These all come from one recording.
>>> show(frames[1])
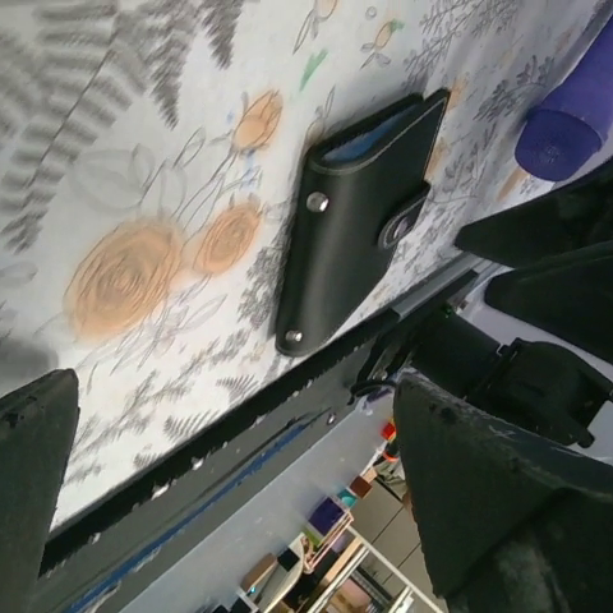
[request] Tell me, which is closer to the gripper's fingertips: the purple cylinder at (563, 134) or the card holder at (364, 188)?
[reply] the card holder
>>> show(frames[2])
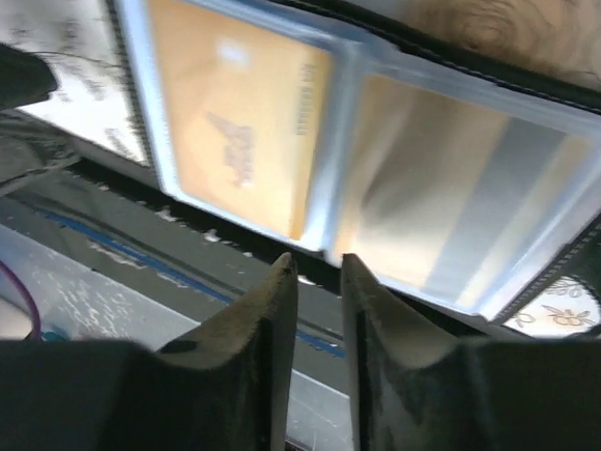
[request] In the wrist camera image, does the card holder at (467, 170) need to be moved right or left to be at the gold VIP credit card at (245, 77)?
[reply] left
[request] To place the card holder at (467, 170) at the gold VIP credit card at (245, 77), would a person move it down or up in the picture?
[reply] up
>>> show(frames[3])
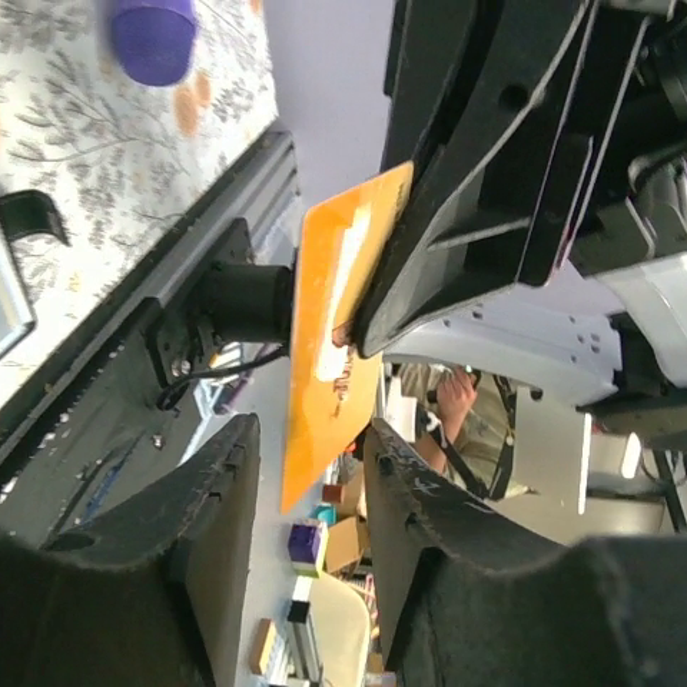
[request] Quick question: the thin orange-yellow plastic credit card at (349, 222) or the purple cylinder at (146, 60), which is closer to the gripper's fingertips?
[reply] the thin orange-yellow plastic credit card
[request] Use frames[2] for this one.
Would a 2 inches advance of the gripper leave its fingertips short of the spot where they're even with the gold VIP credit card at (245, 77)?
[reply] no
